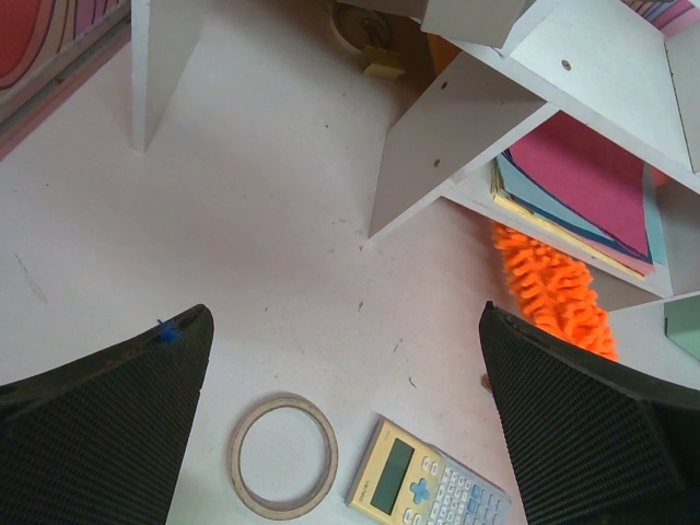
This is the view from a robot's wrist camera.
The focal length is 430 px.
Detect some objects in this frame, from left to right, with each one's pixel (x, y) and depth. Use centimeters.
1. beige tape roll: [268, 510]; 33.2 cm
2. calculator: [400, 478]; 37.9 cm
3. orange fuzzy duster: [550, 288]; 42.1 cm
4. colored paper stack: [564, 178]; 43.3 cm
5. white shelf organizer: [599, 62]; 29.4 cm
6. green box: [681, 316]; 63.9 cm

